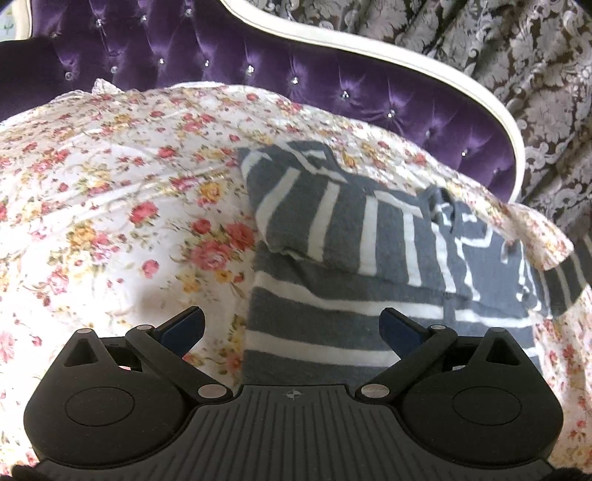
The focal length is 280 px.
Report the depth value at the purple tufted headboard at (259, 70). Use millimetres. 446 millimetres
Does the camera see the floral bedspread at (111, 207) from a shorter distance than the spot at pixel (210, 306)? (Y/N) N
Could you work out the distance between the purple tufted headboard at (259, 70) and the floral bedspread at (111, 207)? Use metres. 0.403 metres
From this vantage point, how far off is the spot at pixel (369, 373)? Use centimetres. 15.8 centimetres
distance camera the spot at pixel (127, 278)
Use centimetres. 16.4 centimetres
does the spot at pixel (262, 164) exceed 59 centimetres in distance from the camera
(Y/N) N
